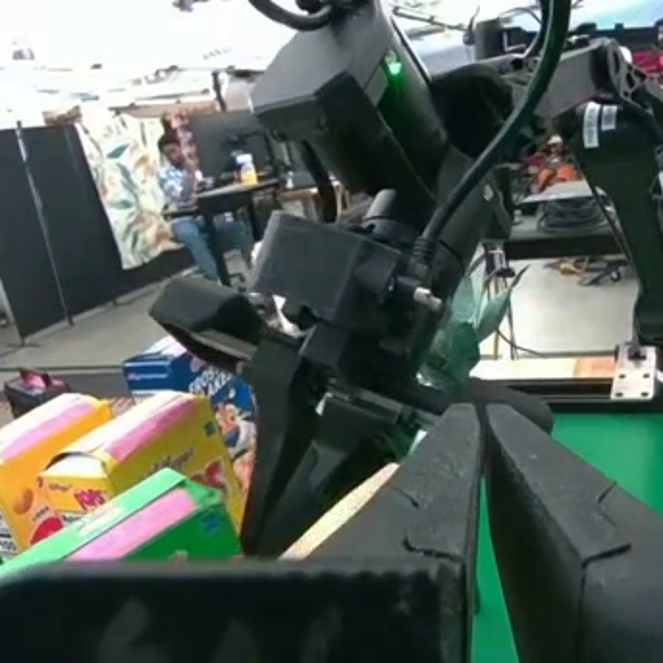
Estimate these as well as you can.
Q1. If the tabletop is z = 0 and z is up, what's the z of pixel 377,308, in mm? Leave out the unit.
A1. 336

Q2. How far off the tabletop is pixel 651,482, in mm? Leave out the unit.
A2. 0

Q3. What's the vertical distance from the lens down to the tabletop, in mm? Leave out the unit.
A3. 419

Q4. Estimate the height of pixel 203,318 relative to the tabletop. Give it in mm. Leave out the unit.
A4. 336

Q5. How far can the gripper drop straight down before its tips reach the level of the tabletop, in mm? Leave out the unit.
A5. 359

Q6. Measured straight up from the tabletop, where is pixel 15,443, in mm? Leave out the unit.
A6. 287

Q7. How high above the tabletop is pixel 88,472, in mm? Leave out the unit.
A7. 287

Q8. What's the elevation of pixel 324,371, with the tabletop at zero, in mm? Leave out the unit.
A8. 308

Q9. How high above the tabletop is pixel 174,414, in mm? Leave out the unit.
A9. 286

